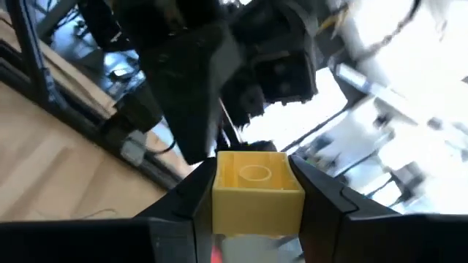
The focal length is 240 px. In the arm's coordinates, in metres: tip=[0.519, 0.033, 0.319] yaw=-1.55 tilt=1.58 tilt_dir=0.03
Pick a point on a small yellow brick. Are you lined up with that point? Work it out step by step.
Small yellow brick: at (256, 193)
Going straight down, the gripper lands at: (255, 171)
Error right in the picture ≈ -0.007 m
Error up in the picture ≈ -0.026 m
Picture right, in the arm's axes = (cos(yaw), sin(yaw)) = (cos(-1.55), sin(-1.55)) = (0.021, -1.000)
Picture up, in the arm's axes = (-sin(yaw), cos(yaw)) = (1.000, 0.021)
Move = error right * picture right + error up * picture up = -0.007 * (0.021, -1.000) + (-0.026) * (1.000, 0.021) = (-0.026, 0.006) m
Target = tip + move = (0.519, 0.033) + (-0.026, 0.006) = (0.493, 0.039) m
Length of the move = sqrt((-0.026)^2 + 0.006^2) = 0.027 m
Lined up (within 0.02 m)? 0.027 >= 0.02, so no
